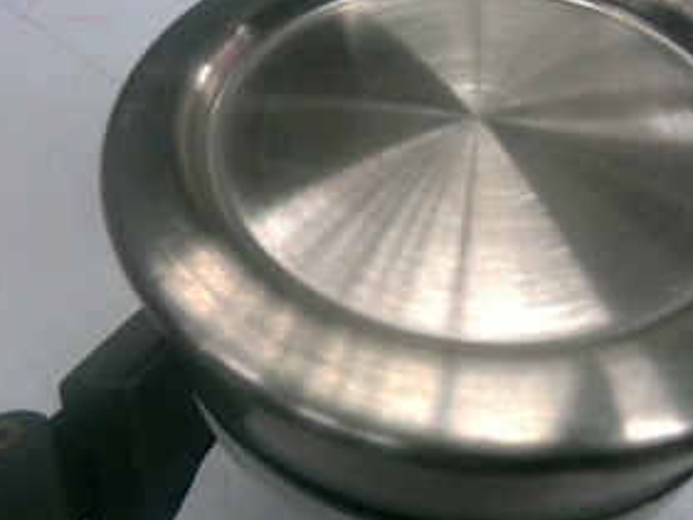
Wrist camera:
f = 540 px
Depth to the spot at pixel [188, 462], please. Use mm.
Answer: 81 millimetres
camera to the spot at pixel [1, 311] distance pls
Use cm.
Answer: 17.4 centimetres
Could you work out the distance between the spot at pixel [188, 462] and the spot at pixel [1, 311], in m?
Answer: 0.125 metres
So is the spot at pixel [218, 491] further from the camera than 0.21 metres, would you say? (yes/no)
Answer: no
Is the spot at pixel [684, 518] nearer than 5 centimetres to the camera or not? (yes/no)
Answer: no
